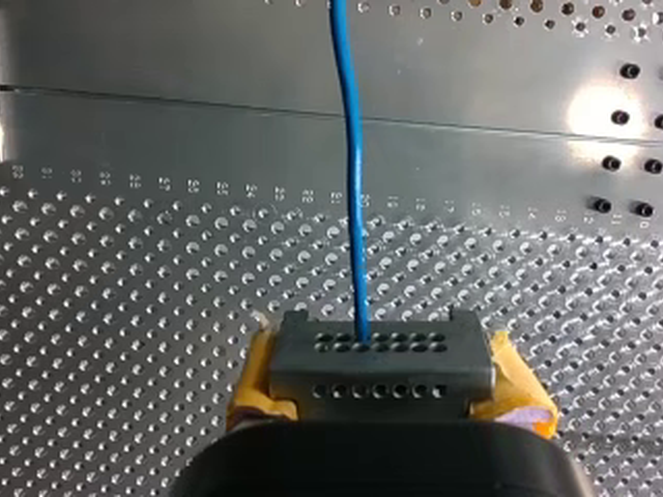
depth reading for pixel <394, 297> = 459 millimeters
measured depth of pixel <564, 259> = 445 millimeters
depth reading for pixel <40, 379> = 493 millimeters
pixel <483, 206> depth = 436 millimeters
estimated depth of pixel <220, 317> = 470 millimeters
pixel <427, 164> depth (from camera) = 430 millimeters
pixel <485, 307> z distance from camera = 458 millimeters
